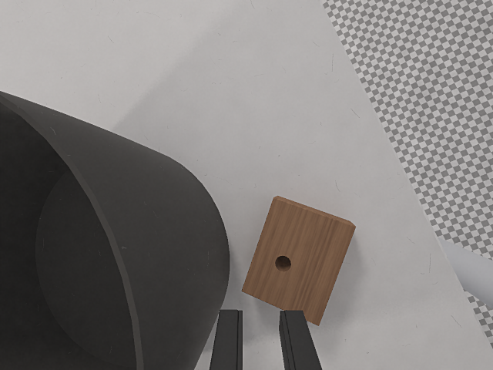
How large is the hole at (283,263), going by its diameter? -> 0.01 m
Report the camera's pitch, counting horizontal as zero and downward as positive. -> 76°
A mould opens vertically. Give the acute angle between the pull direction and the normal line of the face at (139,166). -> 85°
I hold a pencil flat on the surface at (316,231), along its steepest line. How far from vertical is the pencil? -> 90°
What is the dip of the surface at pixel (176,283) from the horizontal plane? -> 86°
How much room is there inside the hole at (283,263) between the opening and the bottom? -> 0.02 m
